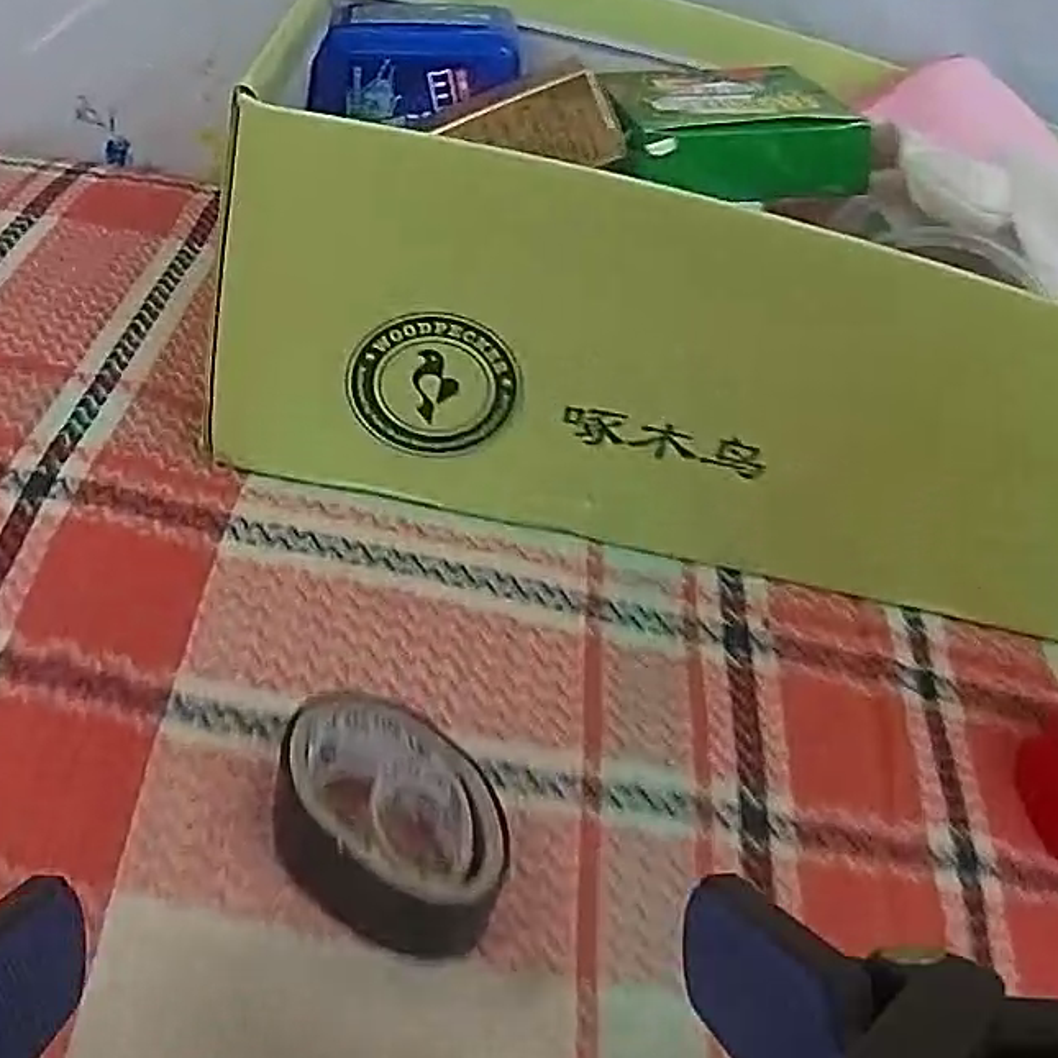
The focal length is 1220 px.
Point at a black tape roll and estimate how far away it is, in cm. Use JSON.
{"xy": [389, 839], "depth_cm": 18.8}
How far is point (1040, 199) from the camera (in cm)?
27.1
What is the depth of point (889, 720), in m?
0.25
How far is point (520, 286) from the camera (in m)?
0.23
